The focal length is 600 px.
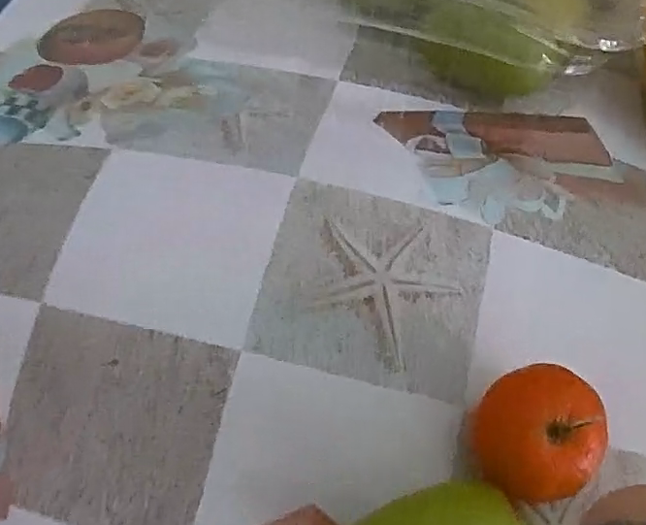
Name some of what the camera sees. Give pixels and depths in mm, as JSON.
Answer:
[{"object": "table", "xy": [155, 228], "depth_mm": 190}]

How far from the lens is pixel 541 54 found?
0.652ft

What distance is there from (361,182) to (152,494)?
0.12m

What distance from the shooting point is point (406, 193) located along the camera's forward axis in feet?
0.66

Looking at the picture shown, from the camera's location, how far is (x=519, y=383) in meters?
0.14

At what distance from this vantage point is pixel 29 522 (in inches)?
5.72

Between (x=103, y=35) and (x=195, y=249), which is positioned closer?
(x=195, y=249)

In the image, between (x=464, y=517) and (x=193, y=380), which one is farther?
(x=193, y=380)

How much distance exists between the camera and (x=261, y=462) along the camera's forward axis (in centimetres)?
15.7

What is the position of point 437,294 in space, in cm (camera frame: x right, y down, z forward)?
(3.5, 0.9, 18.3)

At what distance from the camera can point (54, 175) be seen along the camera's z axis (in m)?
0.20

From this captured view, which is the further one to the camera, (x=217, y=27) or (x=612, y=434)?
(x=217, y=27)

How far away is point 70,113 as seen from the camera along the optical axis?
220 millimetres

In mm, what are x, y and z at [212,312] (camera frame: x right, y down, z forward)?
(-33, 15, 177)

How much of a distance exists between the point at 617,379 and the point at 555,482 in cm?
5.4

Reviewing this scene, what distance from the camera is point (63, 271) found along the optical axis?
0.597 feet

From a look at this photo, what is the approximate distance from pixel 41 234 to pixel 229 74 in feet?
0.32
